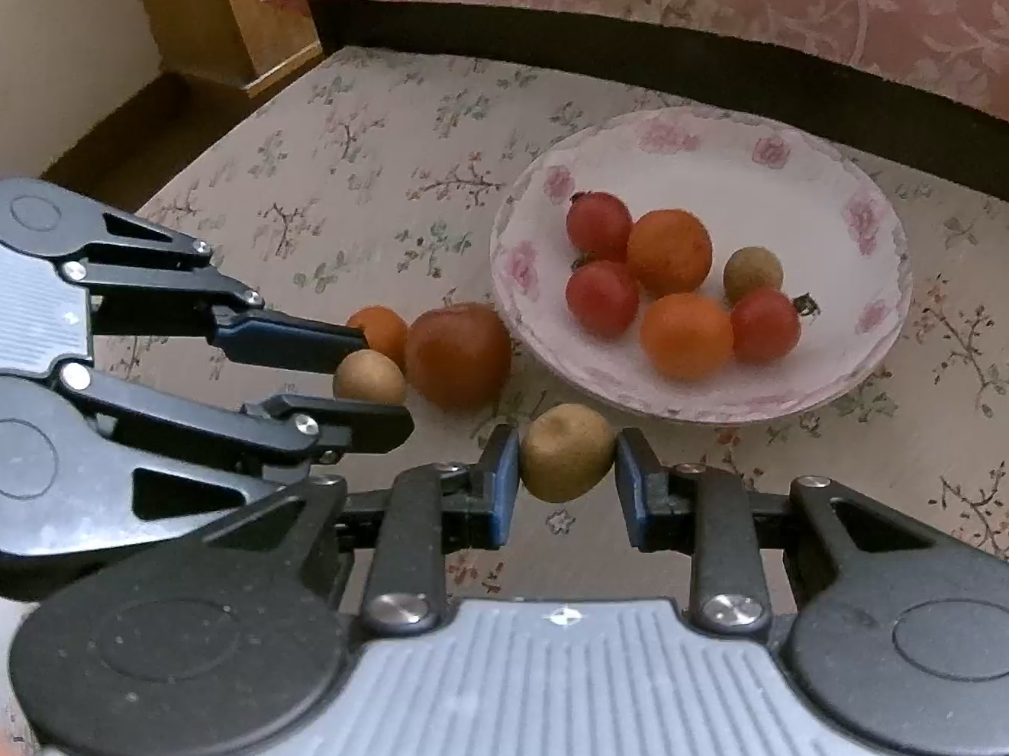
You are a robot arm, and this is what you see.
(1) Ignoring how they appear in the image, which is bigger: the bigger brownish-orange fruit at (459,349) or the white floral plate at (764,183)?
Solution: The white floral plate
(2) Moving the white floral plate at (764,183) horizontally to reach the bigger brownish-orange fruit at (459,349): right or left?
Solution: Left
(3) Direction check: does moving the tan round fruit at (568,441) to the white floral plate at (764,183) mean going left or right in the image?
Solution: Right
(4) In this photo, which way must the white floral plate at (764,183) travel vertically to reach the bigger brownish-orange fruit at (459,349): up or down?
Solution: Down
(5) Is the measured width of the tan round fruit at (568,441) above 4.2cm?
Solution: No
